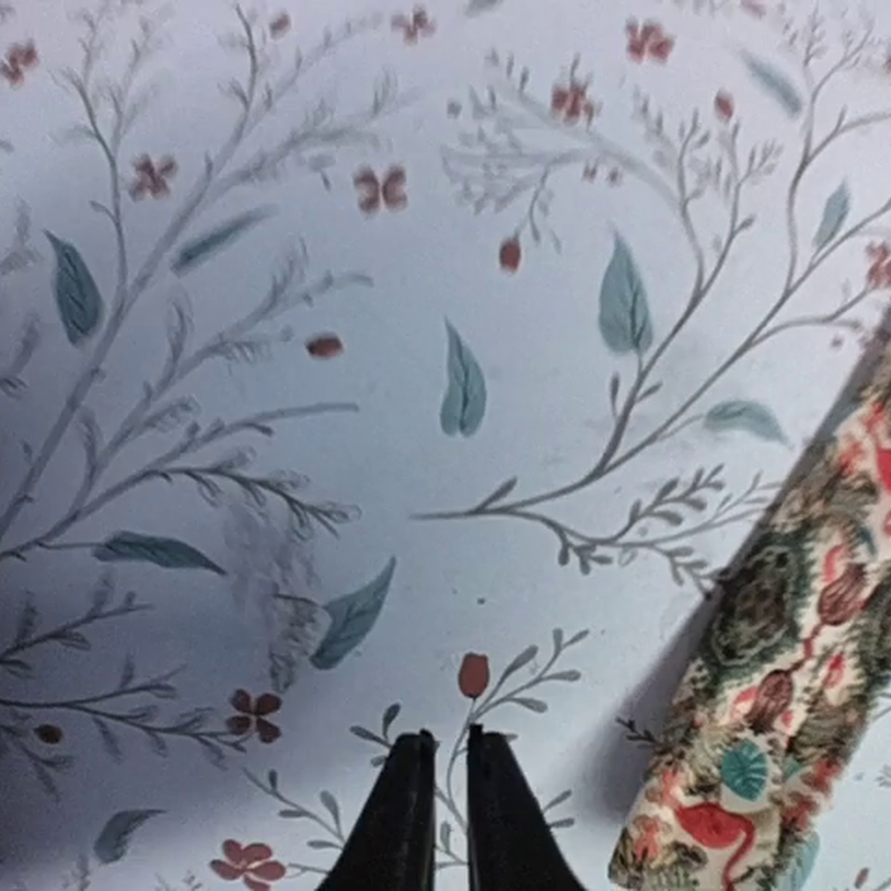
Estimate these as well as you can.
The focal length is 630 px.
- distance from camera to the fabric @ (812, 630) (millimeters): 138
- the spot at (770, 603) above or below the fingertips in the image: above
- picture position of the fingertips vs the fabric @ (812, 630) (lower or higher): lower
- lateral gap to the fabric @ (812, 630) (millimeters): right: 92
